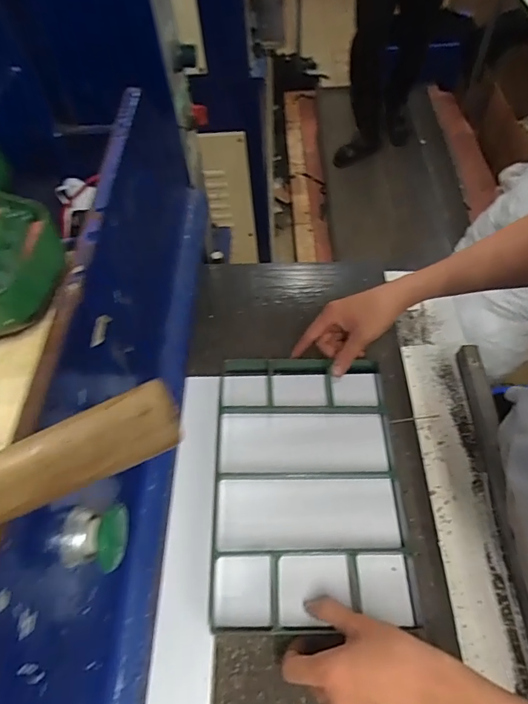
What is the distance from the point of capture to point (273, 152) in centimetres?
245.8

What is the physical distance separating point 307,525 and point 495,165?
247.6cm

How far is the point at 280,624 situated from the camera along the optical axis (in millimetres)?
456

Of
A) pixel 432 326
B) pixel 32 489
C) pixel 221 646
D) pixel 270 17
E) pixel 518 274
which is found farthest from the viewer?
pixel 270 17

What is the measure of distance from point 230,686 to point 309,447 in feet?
0.821

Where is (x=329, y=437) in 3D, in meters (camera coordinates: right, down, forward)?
(0.080, 0.105, 0.556)

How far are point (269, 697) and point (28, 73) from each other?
0.725 metres

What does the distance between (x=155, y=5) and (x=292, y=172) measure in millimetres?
1960

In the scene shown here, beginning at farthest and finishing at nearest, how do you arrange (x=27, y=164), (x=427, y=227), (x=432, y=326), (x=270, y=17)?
(x=427, y=227) → (x=270, y=17) → (x=432, y=326) → (x=27, y=164)

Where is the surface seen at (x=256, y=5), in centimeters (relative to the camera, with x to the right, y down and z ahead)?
(-2.2, -101.2, 132.8)

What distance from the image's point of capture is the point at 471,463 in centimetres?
57.3

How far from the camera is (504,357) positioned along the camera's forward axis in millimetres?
1572

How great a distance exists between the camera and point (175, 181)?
1.892ft

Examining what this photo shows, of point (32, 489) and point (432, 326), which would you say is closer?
point (32, 489)

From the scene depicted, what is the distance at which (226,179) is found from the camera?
4.500 feet

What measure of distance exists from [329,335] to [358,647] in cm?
35.4

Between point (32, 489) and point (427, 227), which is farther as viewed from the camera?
point (427, 227)

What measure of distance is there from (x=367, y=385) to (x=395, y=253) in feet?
4.948

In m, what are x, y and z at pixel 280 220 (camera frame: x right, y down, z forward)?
(0.083, -0.681, 2.353)

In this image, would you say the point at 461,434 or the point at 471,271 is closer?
the point at 471,271

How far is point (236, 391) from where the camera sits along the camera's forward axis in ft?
2.020

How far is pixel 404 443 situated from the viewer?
564mm

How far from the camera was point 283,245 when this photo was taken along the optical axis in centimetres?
209.2
